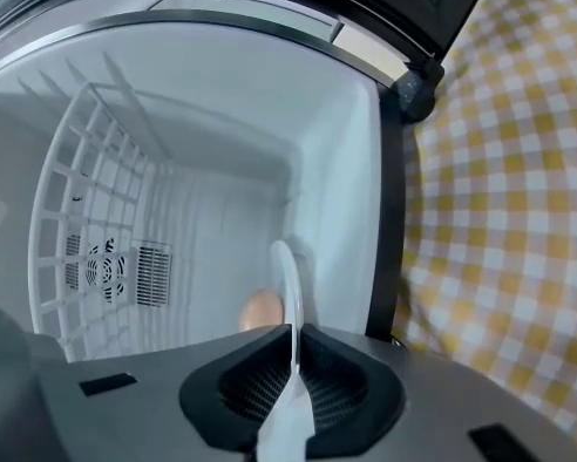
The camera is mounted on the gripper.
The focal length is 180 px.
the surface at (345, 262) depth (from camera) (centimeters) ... 9.3
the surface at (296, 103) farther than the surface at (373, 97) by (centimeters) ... 2.8
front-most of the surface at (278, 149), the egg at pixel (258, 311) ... egg at pixel (258, 311)
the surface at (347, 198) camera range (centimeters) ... 10.0
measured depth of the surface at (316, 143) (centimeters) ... 14.6
